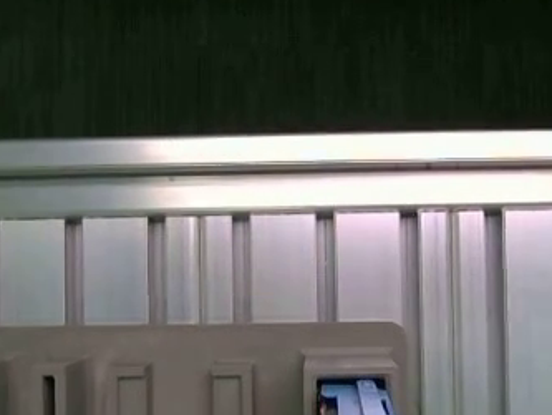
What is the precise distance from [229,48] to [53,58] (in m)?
0.309

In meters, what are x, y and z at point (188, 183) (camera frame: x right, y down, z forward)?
(-0.041, -0.011, 0.316)

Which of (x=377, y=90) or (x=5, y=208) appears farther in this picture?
(x=377, y=90)

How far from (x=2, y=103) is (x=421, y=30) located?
0.749 metres

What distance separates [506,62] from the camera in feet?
3.783

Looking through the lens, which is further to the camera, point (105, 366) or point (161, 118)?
point (161, 118)

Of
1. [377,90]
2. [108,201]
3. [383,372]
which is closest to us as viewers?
[383,372]

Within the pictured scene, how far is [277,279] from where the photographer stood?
1.013 ft

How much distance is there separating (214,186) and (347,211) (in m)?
0.064

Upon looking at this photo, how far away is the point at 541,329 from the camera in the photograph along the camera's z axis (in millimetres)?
299

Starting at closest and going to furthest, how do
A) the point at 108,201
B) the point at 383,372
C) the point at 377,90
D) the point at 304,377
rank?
the point at 383,372, the point at 304,377, the point at 108,201, the point at 377,90

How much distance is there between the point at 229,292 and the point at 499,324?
129 millimetres

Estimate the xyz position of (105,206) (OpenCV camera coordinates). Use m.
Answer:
(-0.080, 0.000, 0.318)

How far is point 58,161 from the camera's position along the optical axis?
31.9 centimetres

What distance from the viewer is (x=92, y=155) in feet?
1.046

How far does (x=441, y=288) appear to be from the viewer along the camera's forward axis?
0.998ft

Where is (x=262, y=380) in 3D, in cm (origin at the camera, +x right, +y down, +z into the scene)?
(-0.6, 7.9, 29.7)

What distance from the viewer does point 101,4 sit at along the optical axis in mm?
1201

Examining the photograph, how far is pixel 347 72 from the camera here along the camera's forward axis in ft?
3.824

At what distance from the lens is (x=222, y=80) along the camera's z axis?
117.7 cm

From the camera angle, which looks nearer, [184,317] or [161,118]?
[184,317]

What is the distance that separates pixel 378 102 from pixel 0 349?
938mm

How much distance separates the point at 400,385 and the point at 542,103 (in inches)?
38.65
